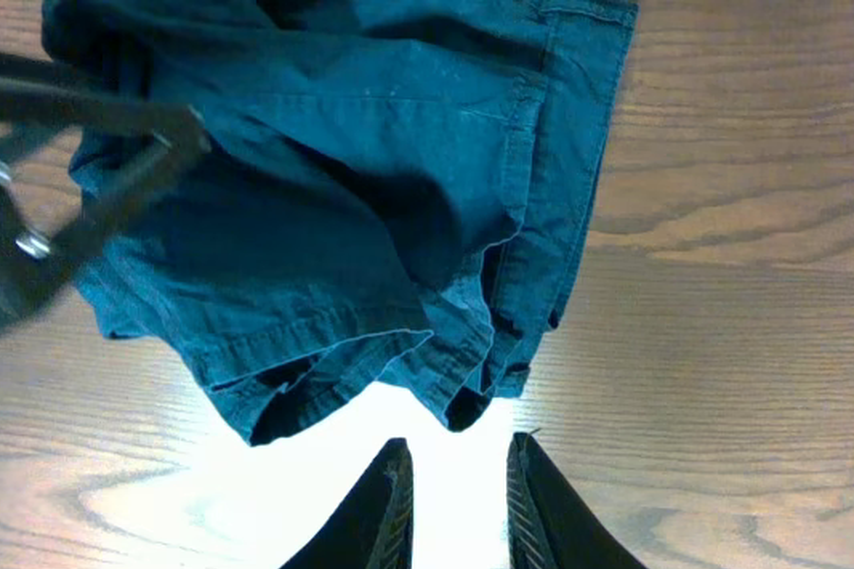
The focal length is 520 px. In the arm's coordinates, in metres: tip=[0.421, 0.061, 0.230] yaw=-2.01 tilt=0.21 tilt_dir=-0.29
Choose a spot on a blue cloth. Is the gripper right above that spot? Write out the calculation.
Blue cloth: at (353, 257)
Going straight down, the gripper lands at: (468, 288)
Gap right in the picture: about -0.051 m
Gap up in the picture: about 0.017 m
Picture right, in the arm's axes = (cos(yaw), sin(yaw)) = (cos(-2.01), sin(-2.01)) = (-0.425, -0.905)
Picture up, in the arm's axes = (-sin(yaw), cos(yaw)) = (0.905, -0.425)
Move = gap right * picture right + gap up * picture up = -0.051 * (-0.425, -0.905) + 0.017 * (0.905, -0.425) = (0.037, 0.039) m
Target = tip + move = (0.421, 0.061) + (0.037, 0.039) = (0.458, 0.100) m
Distance to move = sqrt(0.037^2 + 0.039^2) = 0.054 m
Lined up (within 0.02 m)? 0.054 >= 0.02, so no
